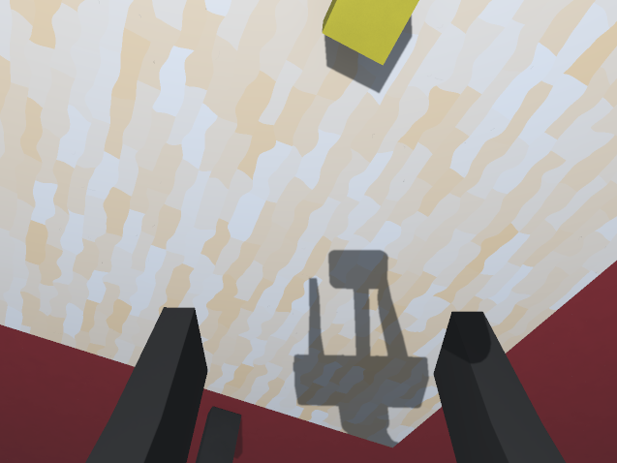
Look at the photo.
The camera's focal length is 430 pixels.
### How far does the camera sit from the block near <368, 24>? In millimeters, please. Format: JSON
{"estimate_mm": 295}

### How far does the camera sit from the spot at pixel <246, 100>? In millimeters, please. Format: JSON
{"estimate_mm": 380}

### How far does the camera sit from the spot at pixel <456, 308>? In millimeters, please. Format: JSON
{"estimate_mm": 514}

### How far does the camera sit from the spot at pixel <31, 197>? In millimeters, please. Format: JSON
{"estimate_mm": 450}

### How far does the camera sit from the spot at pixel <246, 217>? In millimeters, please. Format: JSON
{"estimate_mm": 452}

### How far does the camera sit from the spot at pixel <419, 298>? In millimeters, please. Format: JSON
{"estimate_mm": 508}

